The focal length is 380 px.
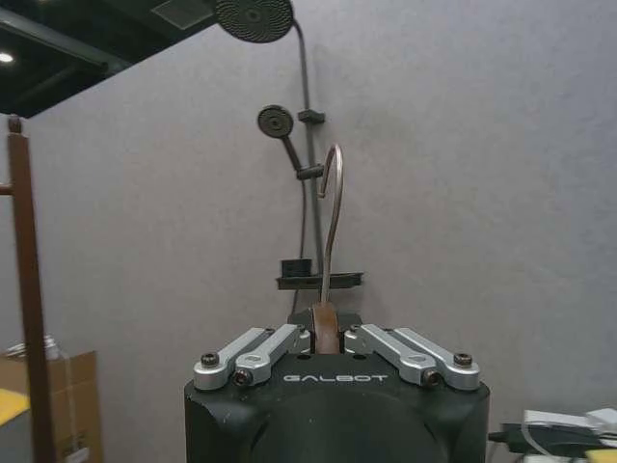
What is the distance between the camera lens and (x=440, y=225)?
1144mm

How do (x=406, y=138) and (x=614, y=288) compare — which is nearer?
(x=614, y=288)

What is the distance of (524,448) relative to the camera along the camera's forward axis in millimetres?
800

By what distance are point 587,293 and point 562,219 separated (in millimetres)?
200

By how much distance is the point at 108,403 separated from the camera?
2034mm

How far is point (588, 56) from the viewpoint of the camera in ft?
3.12

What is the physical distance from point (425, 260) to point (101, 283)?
173.2 cm

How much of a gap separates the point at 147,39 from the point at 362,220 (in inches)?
146.09

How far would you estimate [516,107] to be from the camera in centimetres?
103.5

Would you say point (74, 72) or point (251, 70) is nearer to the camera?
point (251, 70)

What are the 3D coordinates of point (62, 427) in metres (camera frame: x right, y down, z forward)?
(-1.188, 0.954, 1.839)

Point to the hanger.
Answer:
(332, 231)

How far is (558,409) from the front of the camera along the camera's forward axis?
996 millimetres

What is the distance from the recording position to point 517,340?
1043 mm

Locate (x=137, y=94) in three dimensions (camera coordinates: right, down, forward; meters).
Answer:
(-0.826, -0.694, 1.860)

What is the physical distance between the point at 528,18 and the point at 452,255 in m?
0.68

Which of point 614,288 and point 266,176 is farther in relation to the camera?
point 266,176

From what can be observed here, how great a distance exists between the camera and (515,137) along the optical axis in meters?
1.04
